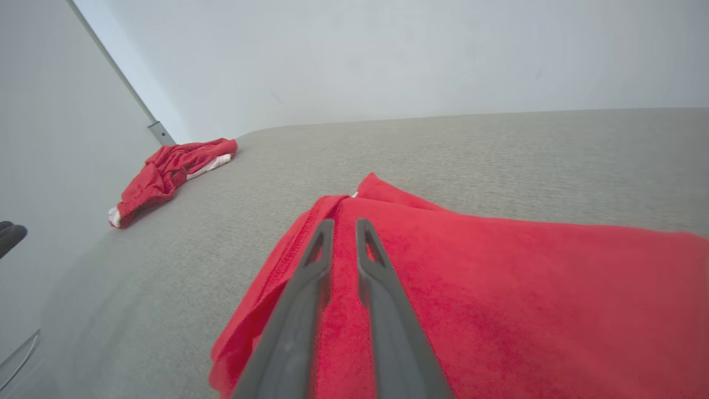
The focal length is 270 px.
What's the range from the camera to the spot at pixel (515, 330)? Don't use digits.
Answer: One hundred thirteen millimetres.
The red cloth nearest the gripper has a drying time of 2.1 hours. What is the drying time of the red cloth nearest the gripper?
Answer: Its drying time is 2.1 hours.
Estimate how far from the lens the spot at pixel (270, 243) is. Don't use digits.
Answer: Two hundred fifty-nine millimetres.
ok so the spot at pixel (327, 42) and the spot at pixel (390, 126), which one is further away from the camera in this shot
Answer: The spot at pixel (327, 42).
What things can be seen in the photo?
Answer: Two pieces of red cloth on a grey surface, a pair of grey gripper fingers, pale walls, and parts of a dark object and a thin cable at the left edge.
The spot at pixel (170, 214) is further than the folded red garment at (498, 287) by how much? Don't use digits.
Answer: Two hundred seventy-two millimetres.
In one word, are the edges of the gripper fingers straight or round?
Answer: Straight
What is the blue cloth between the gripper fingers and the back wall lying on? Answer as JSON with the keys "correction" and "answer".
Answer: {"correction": "The cloth is red, not blue.", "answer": "a grey surface"}
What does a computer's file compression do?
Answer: It encodes a file's data more compactly so that it usually takes up less storage space.
